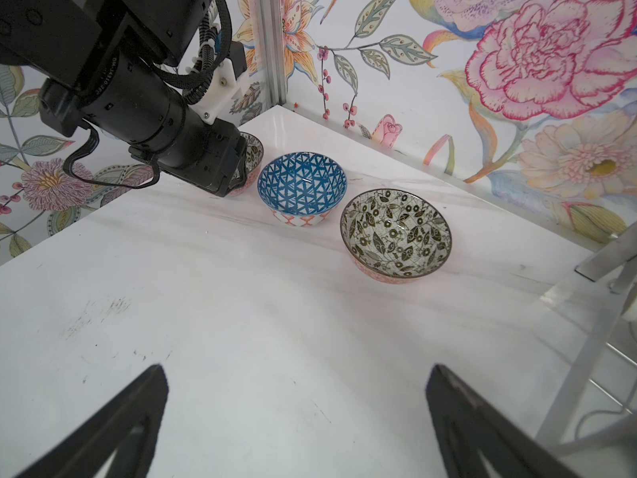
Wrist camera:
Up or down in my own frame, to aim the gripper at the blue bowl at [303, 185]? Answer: down
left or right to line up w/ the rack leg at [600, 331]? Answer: right
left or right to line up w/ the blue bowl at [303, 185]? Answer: right
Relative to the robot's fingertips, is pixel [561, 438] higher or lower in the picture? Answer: lower
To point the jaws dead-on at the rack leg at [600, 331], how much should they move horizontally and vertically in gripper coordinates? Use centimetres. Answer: 31.6cm right, 12.5cm down
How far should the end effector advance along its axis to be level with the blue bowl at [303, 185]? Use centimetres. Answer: ~32.3cm
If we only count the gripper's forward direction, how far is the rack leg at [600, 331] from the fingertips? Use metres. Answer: ~0.133m
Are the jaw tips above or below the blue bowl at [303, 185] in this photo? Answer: below
